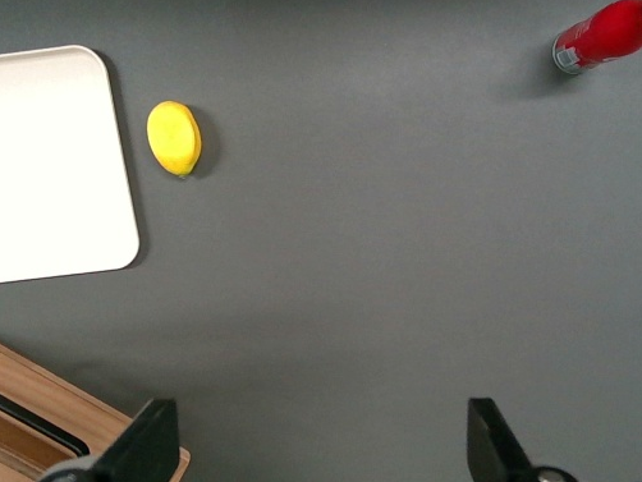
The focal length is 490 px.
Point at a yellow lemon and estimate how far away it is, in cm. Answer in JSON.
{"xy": [173, 132], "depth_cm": 55.7}
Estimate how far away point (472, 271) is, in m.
0.628
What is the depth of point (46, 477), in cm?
9.8
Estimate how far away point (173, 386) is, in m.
0.651
